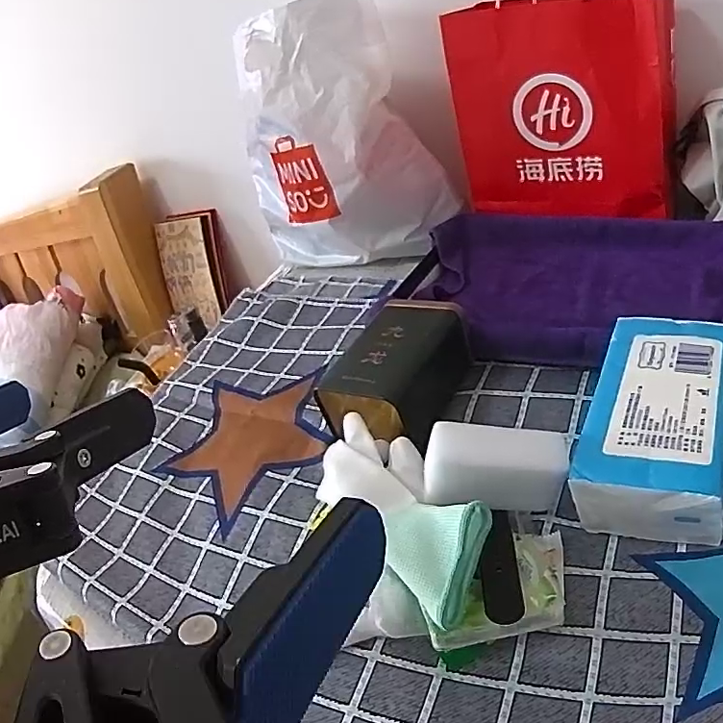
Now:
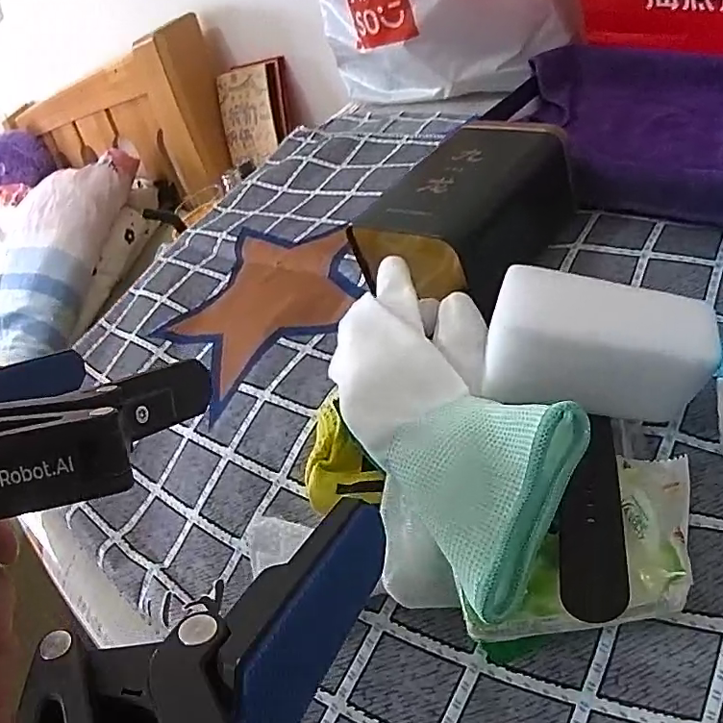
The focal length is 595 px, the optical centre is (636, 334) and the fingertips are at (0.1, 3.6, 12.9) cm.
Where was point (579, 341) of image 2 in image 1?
[483, 466]
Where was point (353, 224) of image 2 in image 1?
[313, 384]
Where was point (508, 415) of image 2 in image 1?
[442, 513]
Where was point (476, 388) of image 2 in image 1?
[420, 498]
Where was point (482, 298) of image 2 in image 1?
[416, 439]
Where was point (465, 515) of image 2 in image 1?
[423, 570]
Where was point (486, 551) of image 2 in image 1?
[439, 589]
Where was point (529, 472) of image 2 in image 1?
[459, 543]
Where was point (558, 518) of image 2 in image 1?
[478, 570]
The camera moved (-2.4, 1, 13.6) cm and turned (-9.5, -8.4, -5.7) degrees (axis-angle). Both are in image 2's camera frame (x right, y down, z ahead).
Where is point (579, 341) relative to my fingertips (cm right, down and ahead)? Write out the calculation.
In image 1: (483, 466)
Lens distortion: too large to triangulate
Estimated depth ≈ 20.1 cm
Right of the camera = (x - centre x) × depth / focal length = (579 - 636) × 20.1 / 595 = -1.9 cm
Down from the camera = (y - centre y) × depth / focal length = (341 - 334) × 20.1 / 595 = 0.2 cm
From the fingertips = (right, down, depth) - fingertips = (-1.9, 0.2, 20.1) - (0.1, 3.6, 12.9) = (-2.0, -3.4, 7.2) cm
Between the fingers? no
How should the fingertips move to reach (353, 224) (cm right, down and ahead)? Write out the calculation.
In image 1: (313, 384)
Lens distortion: too large to triangulate
Estimated depth ≈ 28.5 cm
Right of the camera ≈ -15.0 cm
Down from the camera ≈ -5.8 cm
From the fingertips = (right, down, depth) - fingertips = (-15.0, -5.8, 28.5) - (0.1, 3.6, 12.9) = (-15.1, -9.4, 15.6) cm
Between the fingers? no
